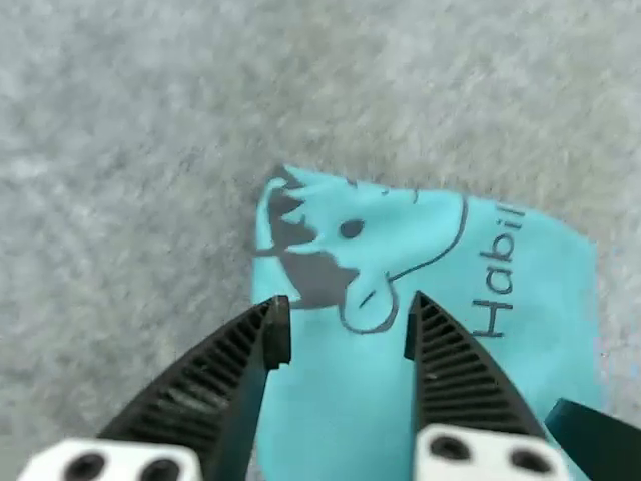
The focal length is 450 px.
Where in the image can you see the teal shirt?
(442, 300)

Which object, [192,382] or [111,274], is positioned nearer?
[192,382]

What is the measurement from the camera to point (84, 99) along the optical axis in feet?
0.55

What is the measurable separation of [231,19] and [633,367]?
26.0 centimetres

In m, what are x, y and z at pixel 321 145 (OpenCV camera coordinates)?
(0.005, -0.038, 0.198)

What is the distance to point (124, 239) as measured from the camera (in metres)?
0.17

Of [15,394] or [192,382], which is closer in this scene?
[192,382]

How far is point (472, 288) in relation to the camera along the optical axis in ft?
0.66

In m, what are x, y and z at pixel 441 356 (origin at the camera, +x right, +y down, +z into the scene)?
(0.029, 0.027, 0.101)

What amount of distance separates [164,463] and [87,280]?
0.358ft

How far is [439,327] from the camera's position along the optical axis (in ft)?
0.37

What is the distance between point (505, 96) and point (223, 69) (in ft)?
0.46

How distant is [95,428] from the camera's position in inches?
6.26

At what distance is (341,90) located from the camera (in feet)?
0.67

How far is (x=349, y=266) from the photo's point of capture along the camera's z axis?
0.18m

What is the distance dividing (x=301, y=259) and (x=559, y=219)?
0.14 meters

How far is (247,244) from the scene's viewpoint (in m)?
0.18

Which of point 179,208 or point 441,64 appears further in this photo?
point 441,64
